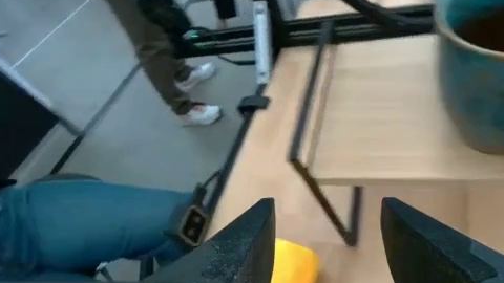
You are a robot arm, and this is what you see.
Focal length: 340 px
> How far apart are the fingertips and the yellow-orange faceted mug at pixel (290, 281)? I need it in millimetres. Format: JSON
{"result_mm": 248}
